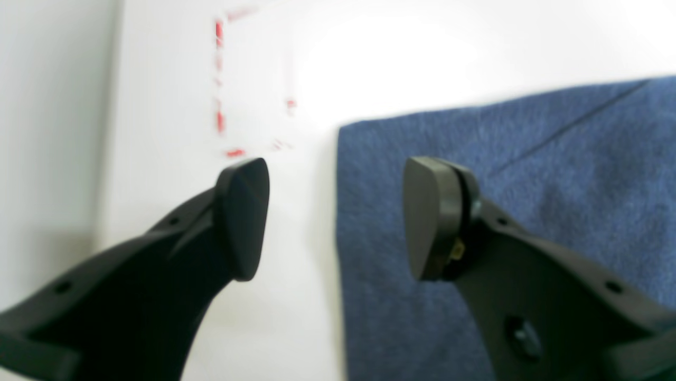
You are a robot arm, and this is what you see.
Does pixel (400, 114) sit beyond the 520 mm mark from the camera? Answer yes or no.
no
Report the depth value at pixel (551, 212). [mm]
I'd estimate 172 mm.
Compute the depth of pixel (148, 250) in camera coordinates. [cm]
Estimated at 6.3 cm.
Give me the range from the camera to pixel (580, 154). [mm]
That's 171 mm.
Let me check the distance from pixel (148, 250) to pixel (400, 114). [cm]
Roughly 18.6 cm in a straight line.
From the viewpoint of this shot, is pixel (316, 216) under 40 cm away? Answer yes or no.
yes
